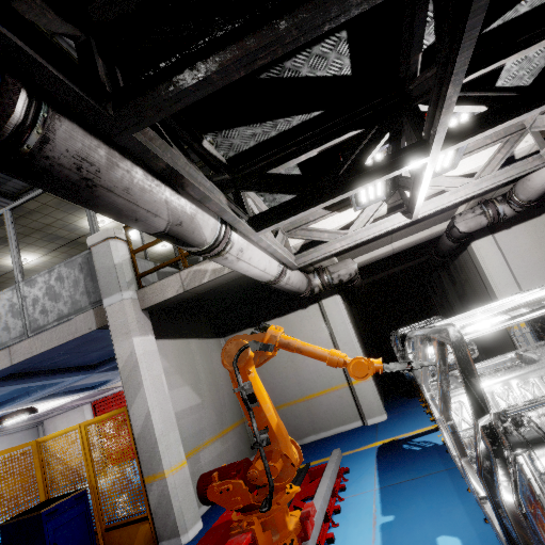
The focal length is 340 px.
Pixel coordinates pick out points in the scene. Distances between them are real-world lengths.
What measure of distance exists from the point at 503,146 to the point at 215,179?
447 centimetres

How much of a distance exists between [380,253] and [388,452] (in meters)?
4.73

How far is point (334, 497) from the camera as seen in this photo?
459 centimetres

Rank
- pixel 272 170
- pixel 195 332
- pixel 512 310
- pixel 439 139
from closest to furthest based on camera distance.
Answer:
pixel 512 310
pixel 439 139
pixel 272 170
pixel 195 332

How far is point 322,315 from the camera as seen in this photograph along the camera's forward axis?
8950mm

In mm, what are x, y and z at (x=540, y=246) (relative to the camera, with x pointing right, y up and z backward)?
(6346, 601, -7662)

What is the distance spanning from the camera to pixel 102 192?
2.04 m

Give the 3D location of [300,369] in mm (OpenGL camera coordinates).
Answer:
(761, -2568, -8885)

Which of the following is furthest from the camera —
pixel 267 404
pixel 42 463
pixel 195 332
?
pixel 195 332

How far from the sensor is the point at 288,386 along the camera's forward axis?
891cm

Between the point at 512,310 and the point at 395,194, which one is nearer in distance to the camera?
the point at 512,310

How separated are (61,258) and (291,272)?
26.9ft

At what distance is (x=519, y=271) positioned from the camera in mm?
7701

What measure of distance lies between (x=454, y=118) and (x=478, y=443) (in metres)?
3.35

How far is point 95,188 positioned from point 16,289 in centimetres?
699

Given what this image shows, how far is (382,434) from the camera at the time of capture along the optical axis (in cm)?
687

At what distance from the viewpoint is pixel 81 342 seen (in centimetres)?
723

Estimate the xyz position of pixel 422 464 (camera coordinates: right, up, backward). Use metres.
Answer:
(2.20, -2.80, -4.74)

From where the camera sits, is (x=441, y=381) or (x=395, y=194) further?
(x=395, y=194)

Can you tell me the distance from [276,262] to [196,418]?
4.26 meters

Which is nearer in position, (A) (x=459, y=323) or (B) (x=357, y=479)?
(A) (x=459, y=323)

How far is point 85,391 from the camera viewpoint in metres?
15.0

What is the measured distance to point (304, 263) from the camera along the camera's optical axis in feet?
18.2
